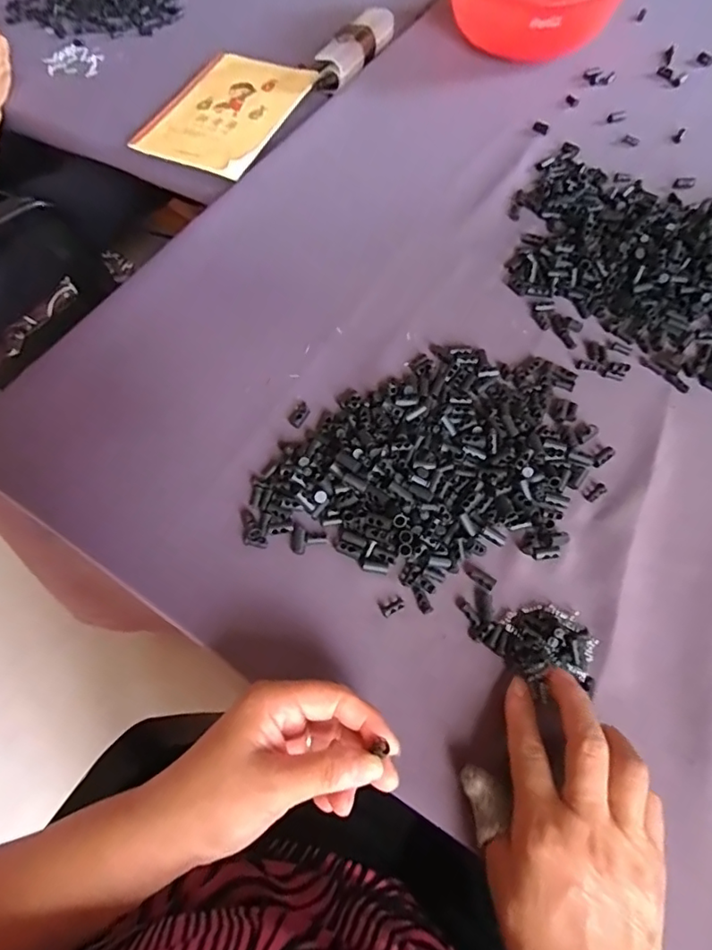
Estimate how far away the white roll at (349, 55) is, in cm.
64.3
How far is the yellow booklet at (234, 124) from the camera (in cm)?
62.7
